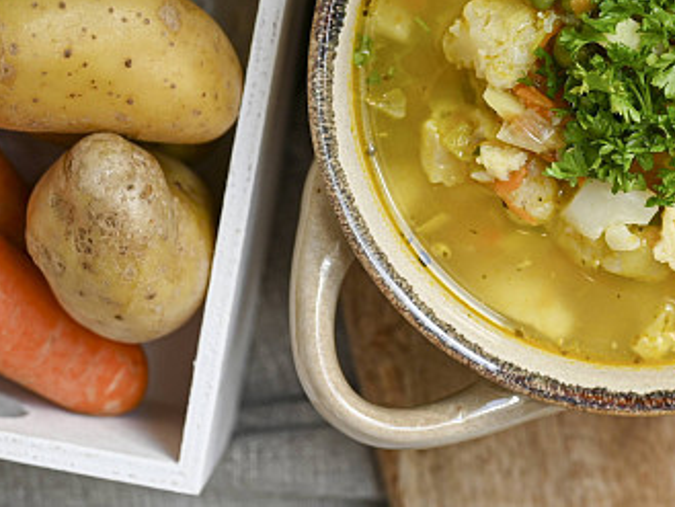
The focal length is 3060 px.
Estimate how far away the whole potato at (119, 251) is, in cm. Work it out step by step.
Opposite edges: (116, 134), (116, 342)
Real span ≈ 4.9 cm
Span in pixels = 342 − 134 = 208 px
Depth = focal length × real span ÷ span in pixels = 3060 × 4.9 ÷ 208 = 72.1 cm
